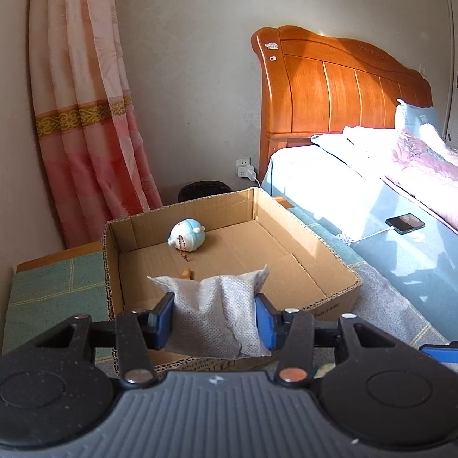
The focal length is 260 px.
gripper aperture needed for the small pale-blue plush toy, in inches? 1.9 inches.
Which has the larger distance to the camera, the wooden headboard or the small pale-blue plush toy? The wooden headboard.
Of the cardboard box and the grey cloth at (214, 319), which lies nearer to the camera? The grey cloth.
